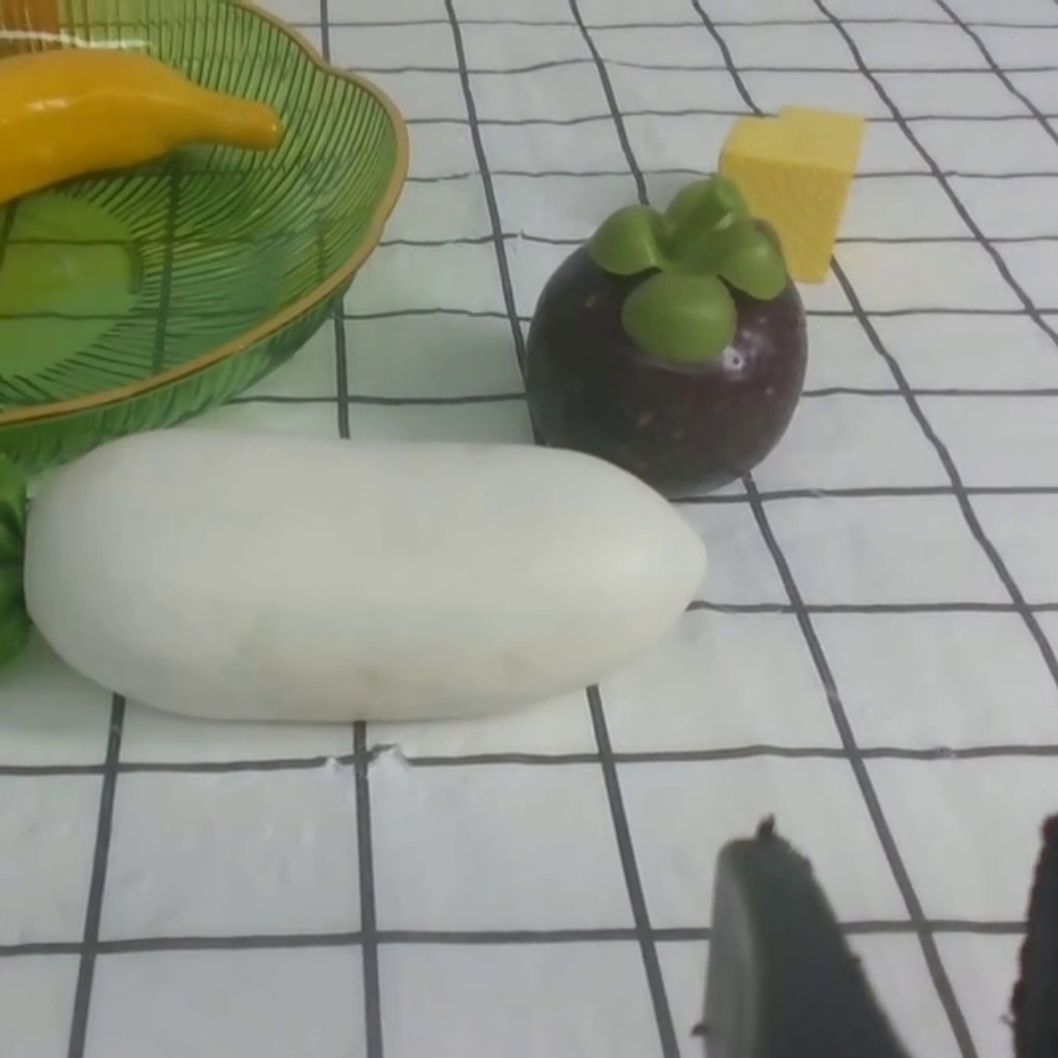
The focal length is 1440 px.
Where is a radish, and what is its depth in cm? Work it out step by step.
Pixel: (268, 576)
Edge pixels: (178, 712), (192, 429)
Span in pixels = √((192 − 178)² + (712 − 429)²) = 283 px
Physical span ≈ 5.5 cm
Depth = focal length × physical span ÷ span in pixels = 1440 × 5.5 ÷ 283 = 28.0 cm
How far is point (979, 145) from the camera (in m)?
0.476
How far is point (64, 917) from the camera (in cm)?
25.2
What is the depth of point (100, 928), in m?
0.251
